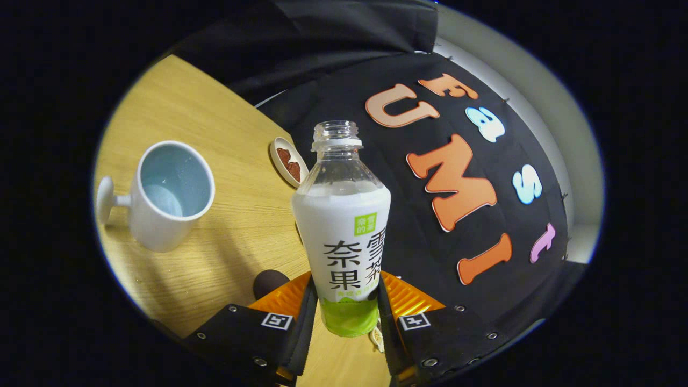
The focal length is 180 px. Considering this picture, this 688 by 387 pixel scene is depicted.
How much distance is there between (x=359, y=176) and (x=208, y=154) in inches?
9.83

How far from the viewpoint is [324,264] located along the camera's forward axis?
0.093 meters

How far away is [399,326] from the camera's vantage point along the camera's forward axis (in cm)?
6.0

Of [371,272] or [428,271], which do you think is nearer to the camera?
[371,272]

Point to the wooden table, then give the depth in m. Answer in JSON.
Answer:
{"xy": [236, 226], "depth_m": 0.195}

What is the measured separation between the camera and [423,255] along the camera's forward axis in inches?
20.79

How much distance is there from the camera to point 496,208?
48.0cm

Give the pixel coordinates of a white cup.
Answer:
(169, 196)

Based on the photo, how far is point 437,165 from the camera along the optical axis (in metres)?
0.552

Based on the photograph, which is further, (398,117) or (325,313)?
(398,117)

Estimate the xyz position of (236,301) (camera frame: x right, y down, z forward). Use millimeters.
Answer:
(-118, 123, 128)

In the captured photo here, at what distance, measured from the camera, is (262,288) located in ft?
0.552

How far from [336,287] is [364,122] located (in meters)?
0.687

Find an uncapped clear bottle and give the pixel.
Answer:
(344, 236)

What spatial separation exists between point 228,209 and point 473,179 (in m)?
0.694

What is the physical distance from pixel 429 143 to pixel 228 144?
2.045 ft

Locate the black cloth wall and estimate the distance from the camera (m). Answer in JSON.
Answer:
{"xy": [473, 231], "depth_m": 0.494}

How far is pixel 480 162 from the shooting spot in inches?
20.51

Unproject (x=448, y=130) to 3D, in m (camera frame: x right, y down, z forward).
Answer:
(0.395, -0.315, 0.563)

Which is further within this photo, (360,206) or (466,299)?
(466,299)

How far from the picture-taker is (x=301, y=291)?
0.103 meters

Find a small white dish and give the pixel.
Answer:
(288, 161)
